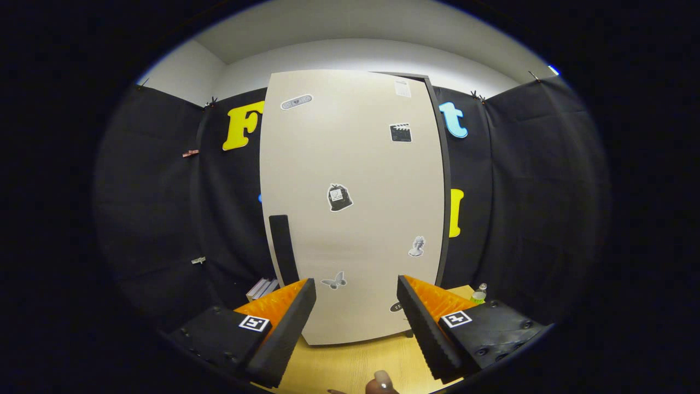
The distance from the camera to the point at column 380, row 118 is 300 millimetres.
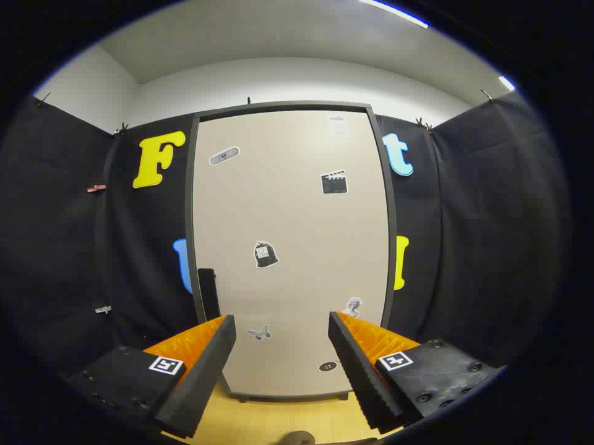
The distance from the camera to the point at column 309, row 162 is 333 millimetres.
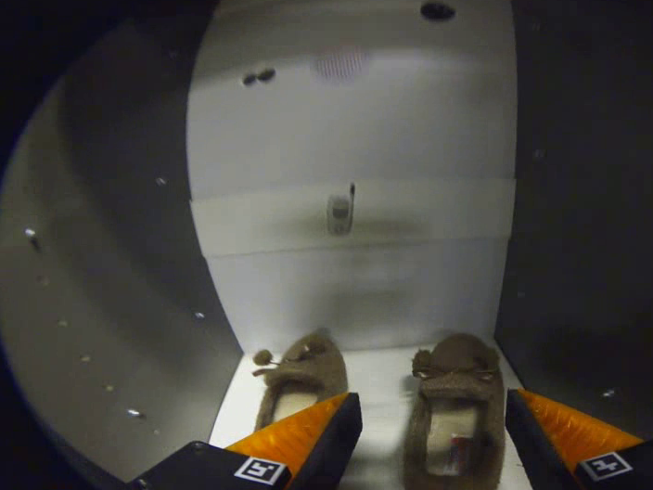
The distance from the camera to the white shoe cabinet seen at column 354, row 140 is 272 millimetres.
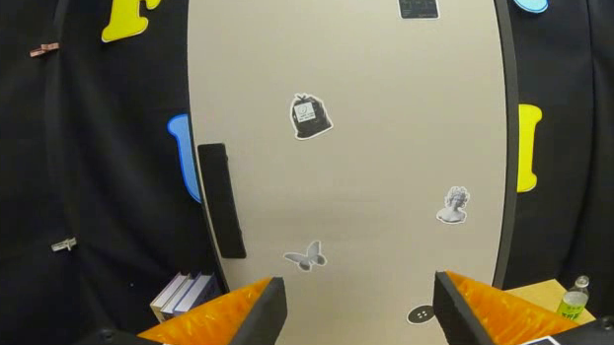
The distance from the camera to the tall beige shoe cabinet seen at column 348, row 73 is 313 millimetres.
